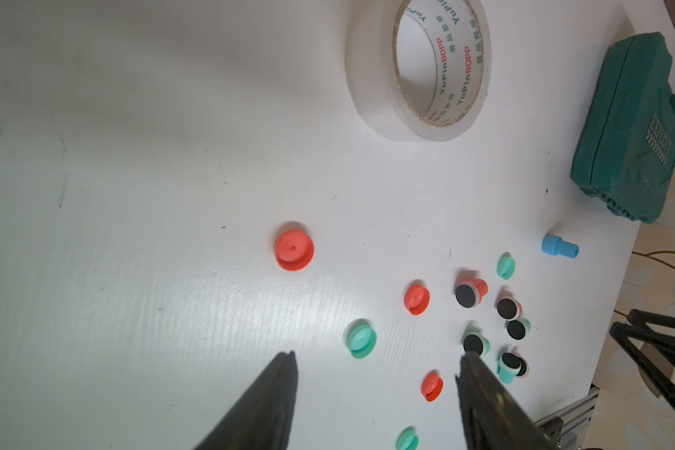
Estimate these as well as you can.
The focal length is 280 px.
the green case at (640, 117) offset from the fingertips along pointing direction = 30.0 cm
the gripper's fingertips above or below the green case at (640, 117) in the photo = below
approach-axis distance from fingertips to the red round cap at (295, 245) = 10.0 cm
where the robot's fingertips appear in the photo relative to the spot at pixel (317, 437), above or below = above
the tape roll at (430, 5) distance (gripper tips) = 21.2 cm
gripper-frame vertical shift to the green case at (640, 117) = 2.9 cm up
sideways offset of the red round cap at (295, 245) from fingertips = 5.8 cm left
